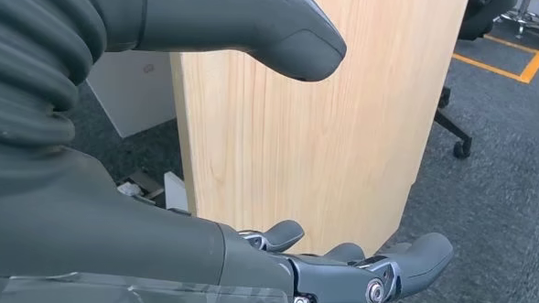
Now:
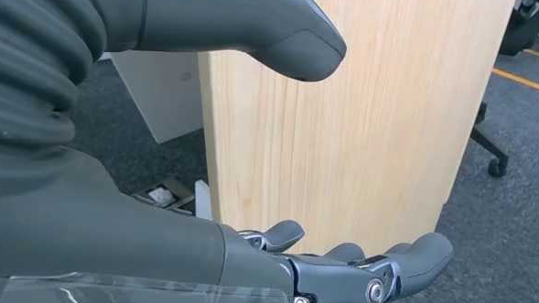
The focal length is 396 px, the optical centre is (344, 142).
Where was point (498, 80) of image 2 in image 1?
[460, 65]
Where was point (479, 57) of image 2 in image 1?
[440, 43]
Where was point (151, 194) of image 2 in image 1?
[119, 189]
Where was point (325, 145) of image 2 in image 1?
[294, 126]
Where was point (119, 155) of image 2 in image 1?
[82, 151]
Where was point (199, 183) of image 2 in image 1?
[167, 176]
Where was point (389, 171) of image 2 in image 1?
[357, 152]
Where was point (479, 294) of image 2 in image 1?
[448, 269]
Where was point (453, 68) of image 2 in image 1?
[415, 51]
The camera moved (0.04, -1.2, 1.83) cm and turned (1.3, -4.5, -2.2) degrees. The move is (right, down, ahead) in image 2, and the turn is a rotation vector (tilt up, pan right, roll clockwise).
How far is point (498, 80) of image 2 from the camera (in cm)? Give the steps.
Match in image 1: (460, 65)
Lens distortion: small
Without the rotation = (460, 65) rotated by (-1.3, 4.5, 2.2) degrees = (497, 78)
Parallax in y = 78 - 80 = -2 px, too small to triangulate
Depth by eye ≈ 204.4 cm
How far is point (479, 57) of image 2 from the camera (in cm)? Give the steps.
Match in image 1: (440, 43)
Lens distortion: small
Without the rotation = (440, 43) rotated by (-1.3, 4.5, 2.2) degrees = (477, 55)
Parallax in x = 477 - 479 = -2 px, too small to triangulate
Depth by eye ≈ 67.0 cm
